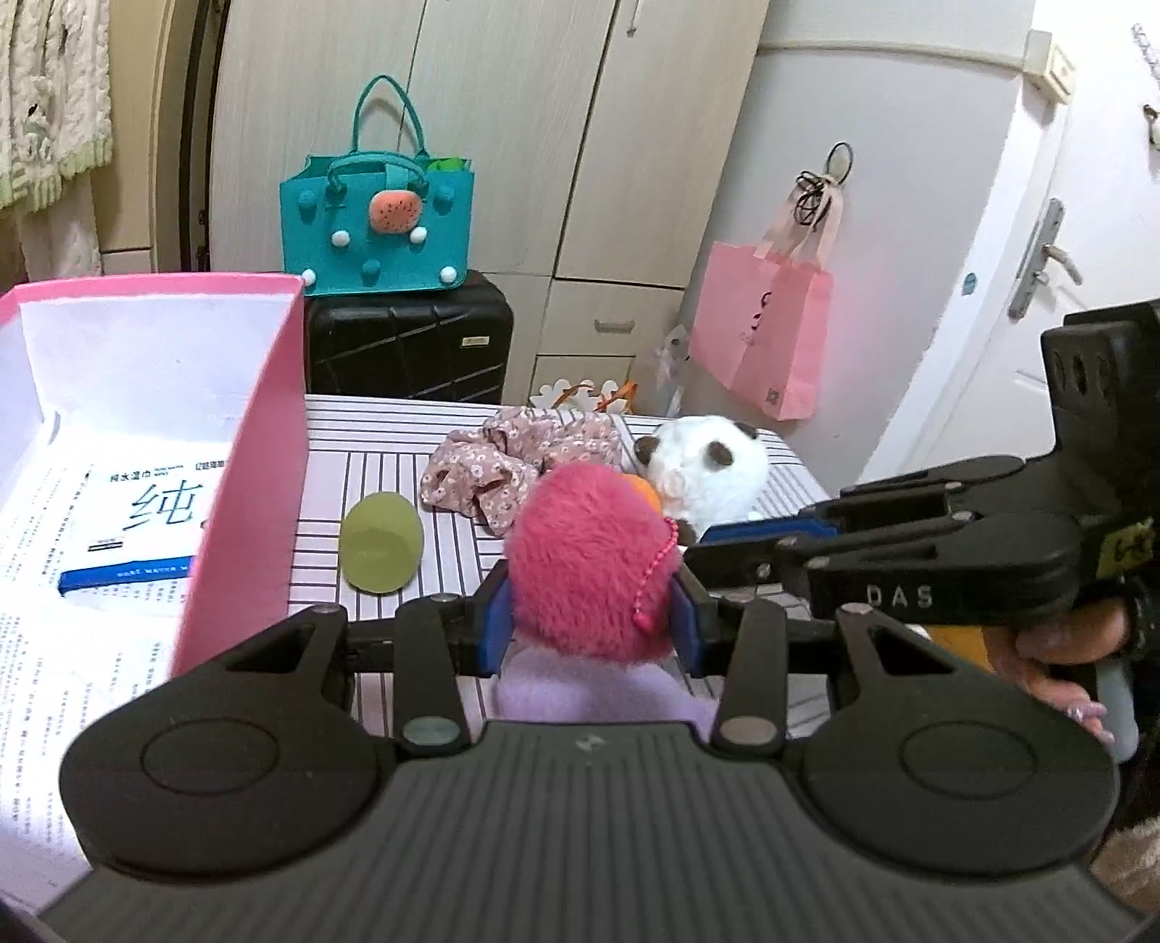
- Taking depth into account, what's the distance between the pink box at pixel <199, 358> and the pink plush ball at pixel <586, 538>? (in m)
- About 0.24 meters
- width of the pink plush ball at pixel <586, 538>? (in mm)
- About 46 millimeters
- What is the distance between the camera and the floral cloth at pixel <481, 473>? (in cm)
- About 27 centimeters
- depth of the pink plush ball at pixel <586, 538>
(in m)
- About 0.14 meters
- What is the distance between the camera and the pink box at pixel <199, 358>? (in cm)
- About 24 centimeters
